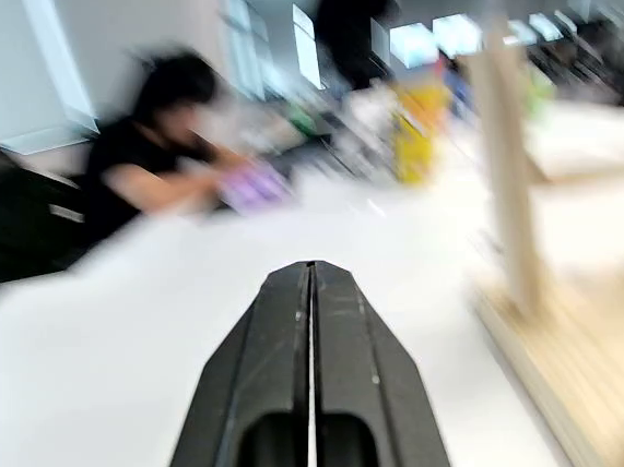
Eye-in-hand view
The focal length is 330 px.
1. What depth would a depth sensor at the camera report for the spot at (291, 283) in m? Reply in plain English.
0.079 m, roughly.
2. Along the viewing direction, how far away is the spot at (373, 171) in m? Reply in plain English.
0.717 m from the camera.
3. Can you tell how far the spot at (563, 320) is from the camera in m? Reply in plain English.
Approximately 0.240 m.
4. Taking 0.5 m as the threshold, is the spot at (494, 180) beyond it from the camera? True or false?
false
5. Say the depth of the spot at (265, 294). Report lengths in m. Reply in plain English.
Depth: 0.076 m.
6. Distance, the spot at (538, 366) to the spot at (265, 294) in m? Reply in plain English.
0.220 m or so.
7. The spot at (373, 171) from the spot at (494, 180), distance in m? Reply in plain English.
~0.512 m
